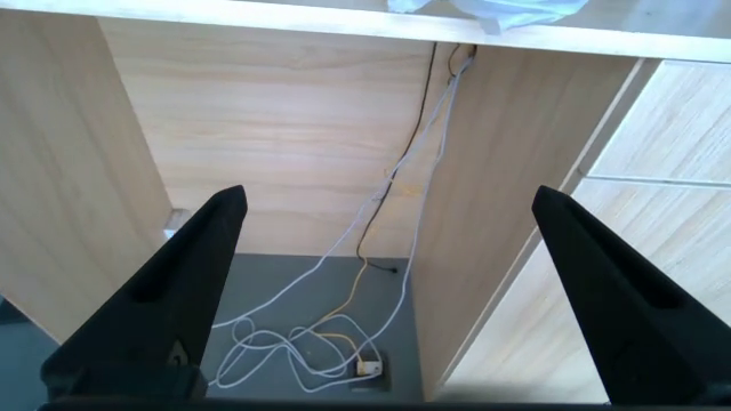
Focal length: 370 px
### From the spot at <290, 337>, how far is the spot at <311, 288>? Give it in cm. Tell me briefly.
Roughly 16.5cm in a straight line.

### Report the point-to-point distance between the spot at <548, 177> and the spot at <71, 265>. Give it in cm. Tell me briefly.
About 87.8cm apart.

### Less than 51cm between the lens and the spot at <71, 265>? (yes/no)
no

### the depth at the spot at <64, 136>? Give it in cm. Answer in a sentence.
Its depth is about 71.9cm.

